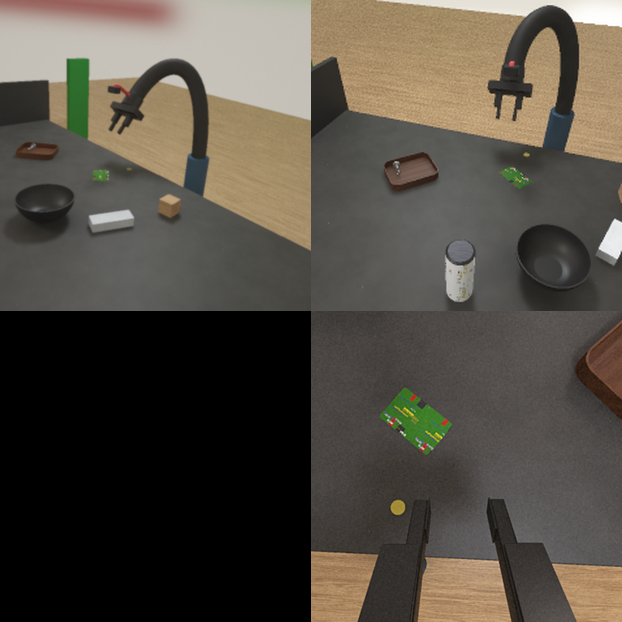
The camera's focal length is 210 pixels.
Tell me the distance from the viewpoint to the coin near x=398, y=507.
256 mm.

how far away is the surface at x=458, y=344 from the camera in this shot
286 mm.

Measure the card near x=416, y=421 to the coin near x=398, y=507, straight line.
116 mm.

